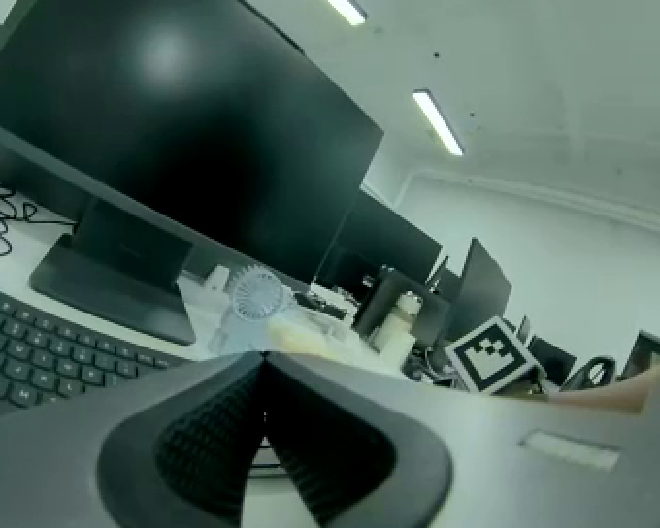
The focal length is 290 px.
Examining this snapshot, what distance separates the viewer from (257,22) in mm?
302

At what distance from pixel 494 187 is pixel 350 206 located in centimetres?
465.7

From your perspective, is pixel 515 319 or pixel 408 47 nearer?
pixel 408 47

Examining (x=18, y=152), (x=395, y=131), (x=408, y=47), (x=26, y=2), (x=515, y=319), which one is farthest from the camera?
(x=395, y=131)

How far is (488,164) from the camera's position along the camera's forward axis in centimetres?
439.9

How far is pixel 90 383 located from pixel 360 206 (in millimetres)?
1018

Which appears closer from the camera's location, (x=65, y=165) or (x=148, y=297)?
(x=65, y=165)

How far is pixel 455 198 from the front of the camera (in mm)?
4583

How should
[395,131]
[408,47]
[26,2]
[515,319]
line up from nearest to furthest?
[26,2] < [408,47] < [515,319] < [395,131]

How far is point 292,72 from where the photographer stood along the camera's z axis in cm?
35.8

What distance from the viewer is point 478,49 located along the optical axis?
2.525 m

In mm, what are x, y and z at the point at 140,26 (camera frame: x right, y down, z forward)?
(-208, -272, 220)

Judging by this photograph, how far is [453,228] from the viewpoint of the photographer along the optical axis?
4.450 meters

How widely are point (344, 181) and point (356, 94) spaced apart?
4257mm

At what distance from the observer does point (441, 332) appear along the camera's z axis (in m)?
0.841

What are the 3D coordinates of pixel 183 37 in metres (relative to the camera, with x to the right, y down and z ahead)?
(-0.166, -0.271, 0.255)

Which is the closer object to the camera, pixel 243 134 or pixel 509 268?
pixel 243 134

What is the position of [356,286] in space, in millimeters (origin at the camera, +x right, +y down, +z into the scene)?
(103, 88, 1186)

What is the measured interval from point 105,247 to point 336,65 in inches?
162.97

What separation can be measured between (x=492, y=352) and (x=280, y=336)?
27.3cm

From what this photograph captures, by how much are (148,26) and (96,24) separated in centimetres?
6.3

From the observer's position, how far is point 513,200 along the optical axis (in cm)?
413.0

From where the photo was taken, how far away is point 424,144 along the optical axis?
4696 millimetres
